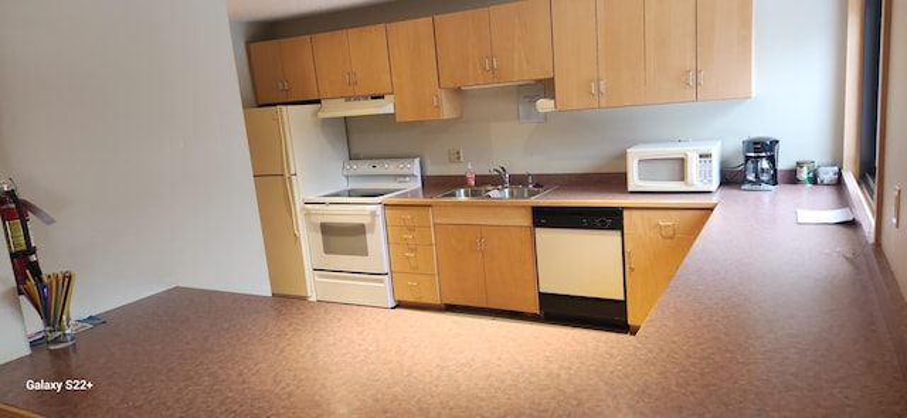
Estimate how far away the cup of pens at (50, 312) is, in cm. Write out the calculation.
Edge pixels: (50, 273), (50, 348)
Actual span ≈ 18.8 cm
Span in the image = 348 - 273 = 75 px
Focal length ≈ 580 px
Depth = focal length * actual span / span in the image = 580 * 18.8 / 75 = 145.4 cm
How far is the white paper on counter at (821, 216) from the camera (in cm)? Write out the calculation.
Edge pixels: (796, 216), (853, 215)
Actual span ≈ 23.4 cm
Span in the image = sqrt((853 - 796)^2 + (216 - 215)^2) = 57 px
Depth = focal length * actual span / span in the image = 580 * 23.4 / 57 = 238.1 cm
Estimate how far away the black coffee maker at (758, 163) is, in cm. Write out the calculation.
Edge pixels: (760, 136), (760, 189)
Actual span ≈ 29.4 cm
Span in the image = 189 - 136 = 53 px
Depth = focal length * actual span / span in the image = 580 * 29.4 / 53 = 321.7 cm
